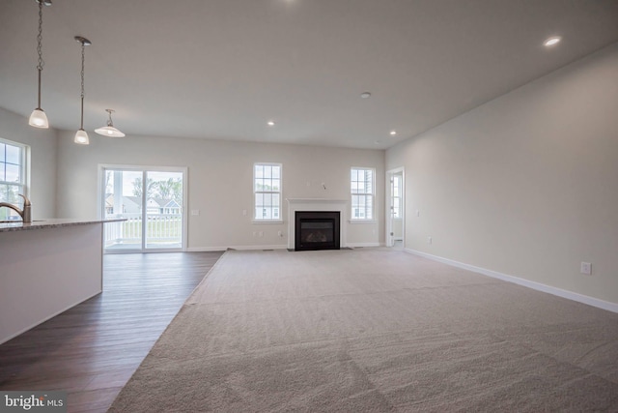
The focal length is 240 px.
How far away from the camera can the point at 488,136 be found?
3.95 metres

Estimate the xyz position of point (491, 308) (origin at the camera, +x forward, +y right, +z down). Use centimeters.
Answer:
(262, 198, 110)

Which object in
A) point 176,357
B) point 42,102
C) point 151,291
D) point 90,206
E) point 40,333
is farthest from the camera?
point 90,206

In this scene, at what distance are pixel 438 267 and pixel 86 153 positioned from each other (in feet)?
26.4

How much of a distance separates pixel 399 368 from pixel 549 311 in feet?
7.07

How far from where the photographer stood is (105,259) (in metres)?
5.09

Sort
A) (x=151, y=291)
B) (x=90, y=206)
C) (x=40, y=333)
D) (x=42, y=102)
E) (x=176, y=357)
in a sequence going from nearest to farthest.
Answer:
1. (x=176, y=357)
2. (x=40, y=333)
3. (x=151, y=291)
4. (x=42, y=102)
5. (x=90, y=206)

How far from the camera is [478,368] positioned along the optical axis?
1.60m

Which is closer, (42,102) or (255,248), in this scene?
(42,102)

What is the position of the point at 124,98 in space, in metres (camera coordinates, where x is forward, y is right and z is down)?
(3.84, -2.96, -1.73)

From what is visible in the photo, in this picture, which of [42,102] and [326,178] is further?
[326,178]

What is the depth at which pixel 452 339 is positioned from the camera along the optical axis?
1.97 metres

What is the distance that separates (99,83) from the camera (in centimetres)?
339

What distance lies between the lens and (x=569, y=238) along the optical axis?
116 inches

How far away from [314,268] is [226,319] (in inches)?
86.3

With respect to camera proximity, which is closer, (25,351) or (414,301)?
(25,351)

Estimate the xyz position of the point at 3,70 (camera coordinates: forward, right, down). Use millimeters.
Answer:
(3074, -3909, -1741)

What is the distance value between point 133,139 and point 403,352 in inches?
271

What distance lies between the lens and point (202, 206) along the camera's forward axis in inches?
239

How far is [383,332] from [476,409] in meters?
0.84

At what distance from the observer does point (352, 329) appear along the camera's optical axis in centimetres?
213

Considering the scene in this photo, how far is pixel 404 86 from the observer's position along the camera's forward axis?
11.3ft

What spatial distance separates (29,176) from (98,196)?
3.72ft
